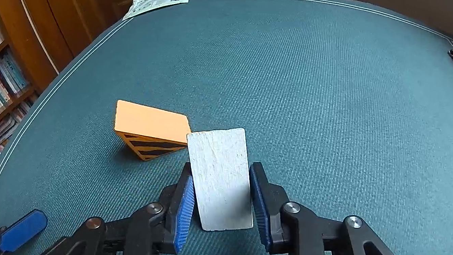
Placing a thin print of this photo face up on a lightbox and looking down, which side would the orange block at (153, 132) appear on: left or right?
left

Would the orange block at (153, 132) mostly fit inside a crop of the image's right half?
no

